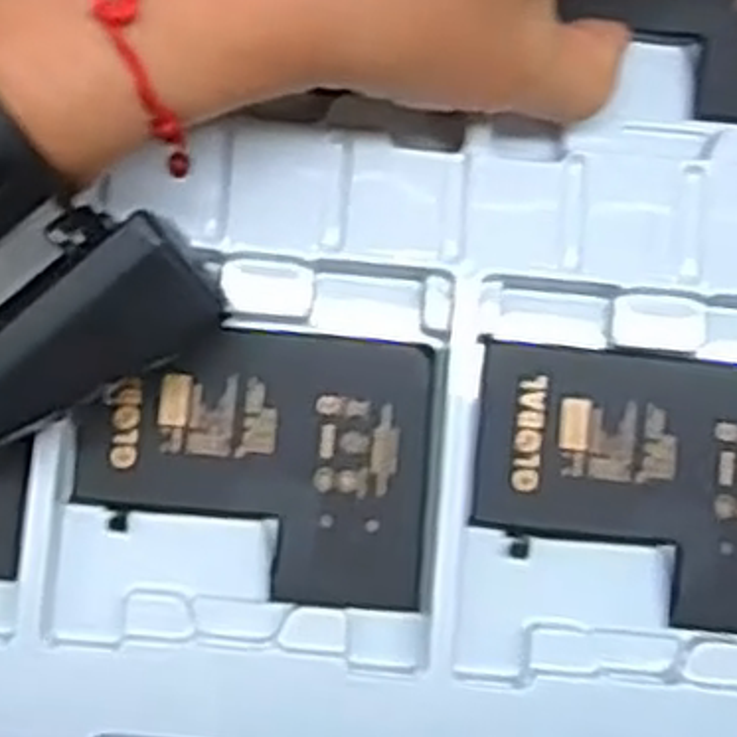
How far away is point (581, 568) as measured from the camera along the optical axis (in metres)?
0.331

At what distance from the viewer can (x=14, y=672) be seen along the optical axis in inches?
12.02

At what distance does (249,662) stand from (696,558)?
11.6 cm

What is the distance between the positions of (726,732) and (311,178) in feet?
0.559

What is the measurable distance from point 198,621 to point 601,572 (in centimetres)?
10.3

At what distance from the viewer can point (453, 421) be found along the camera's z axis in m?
0.320

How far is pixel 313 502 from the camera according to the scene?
32.3 cm

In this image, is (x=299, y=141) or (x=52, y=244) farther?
(x=299, y=141)

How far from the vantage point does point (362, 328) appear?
1.088ft

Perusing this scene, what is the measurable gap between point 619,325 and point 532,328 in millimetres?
22

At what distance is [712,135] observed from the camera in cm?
34.1

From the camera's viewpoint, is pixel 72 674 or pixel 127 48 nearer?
pixel 127 48

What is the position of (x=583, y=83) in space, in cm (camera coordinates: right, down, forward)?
(5.2, -7.0, 31.8)

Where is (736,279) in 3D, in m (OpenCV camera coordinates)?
(0.093, -0.023, 0.332)

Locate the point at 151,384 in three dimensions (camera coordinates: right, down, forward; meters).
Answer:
(-0.055, 0.004, 0.322)

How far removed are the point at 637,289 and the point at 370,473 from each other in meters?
0.082

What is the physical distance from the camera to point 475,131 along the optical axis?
32.9 cm

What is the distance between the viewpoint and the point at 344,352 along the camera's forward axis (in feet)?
1.081

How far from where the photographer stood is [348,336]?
33.2cm

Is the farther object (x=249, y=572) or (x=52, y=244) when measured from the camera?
(x=249, y=572)

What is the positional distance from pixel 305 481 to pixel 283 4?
0.120 meters
